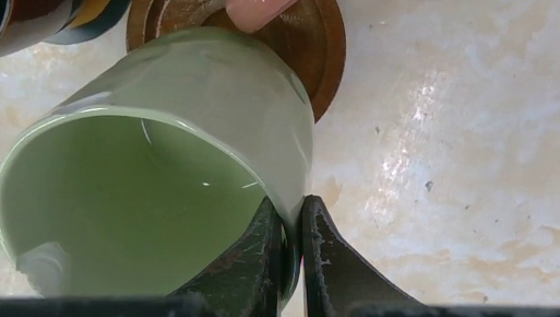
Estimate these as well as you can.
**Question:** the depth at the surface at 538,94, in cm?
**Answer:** I'd estimate 23.7 cm.

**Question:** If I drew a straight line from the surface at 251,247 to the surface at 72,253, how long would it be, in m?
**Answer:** Approximately 0.088 m.

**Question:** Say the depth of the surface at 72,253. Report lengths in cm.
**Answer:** Somewhere near 16.0 cm.

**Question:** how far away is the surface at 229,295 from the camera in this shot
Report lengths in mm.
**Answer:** Depth: 76 mm.

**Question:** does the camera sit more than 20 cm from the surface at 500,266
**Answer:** Yes

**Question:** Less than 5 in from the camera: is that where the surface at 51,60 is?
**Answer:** No

